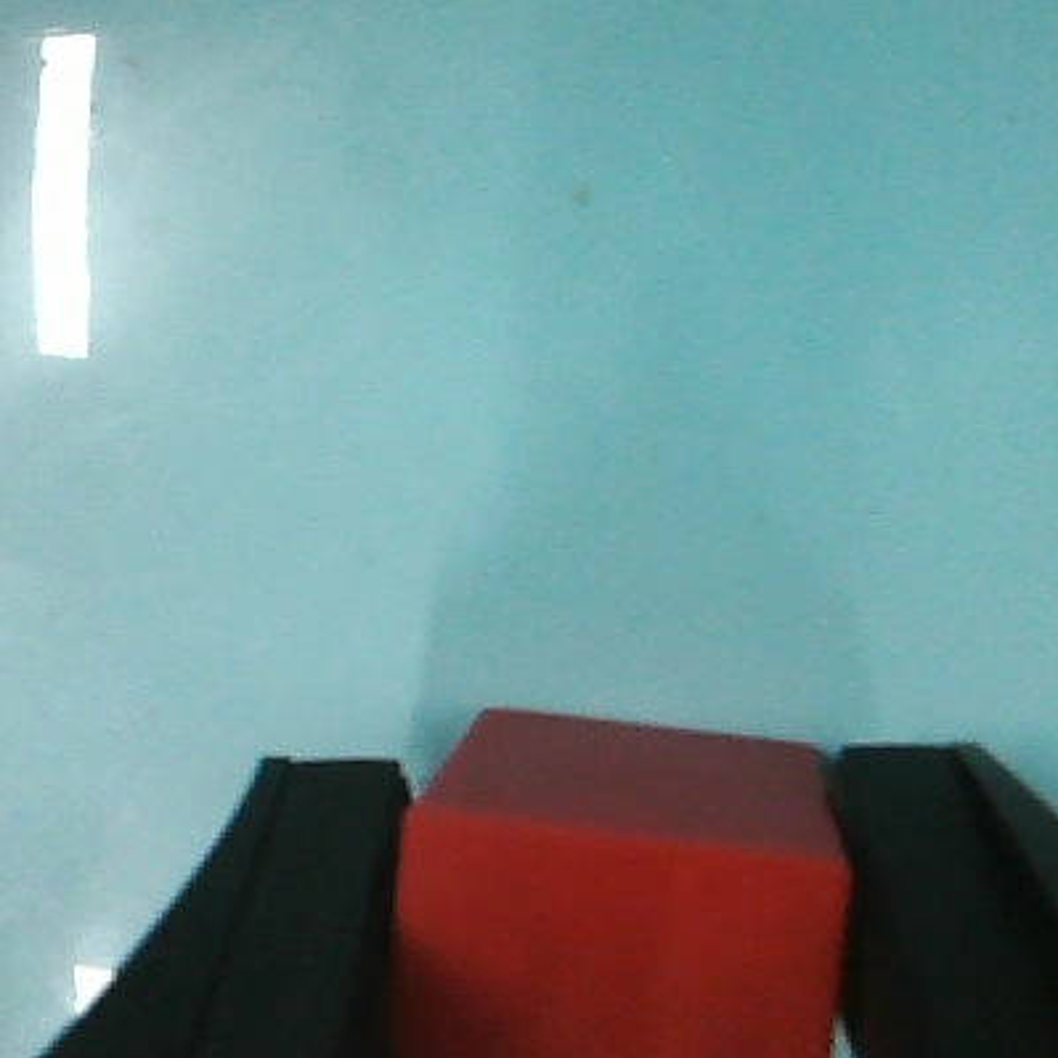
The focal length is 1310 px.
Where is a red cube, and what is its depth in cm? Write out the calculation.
Position in the image: (621, 955)
Edges: (397, 937), (843, 947)
Size in pixels = √((843 − 397)² + (947 − 937)²) = 446 px
Real size ≈ 3.3 cm
Depth = focal length × real size / size in pixels = 1310 × 3.3 / 446 = 9.7 cm
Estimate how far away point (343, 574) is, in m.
0.15
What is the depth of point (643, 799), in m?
0.11
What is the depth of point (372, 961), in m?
0.09
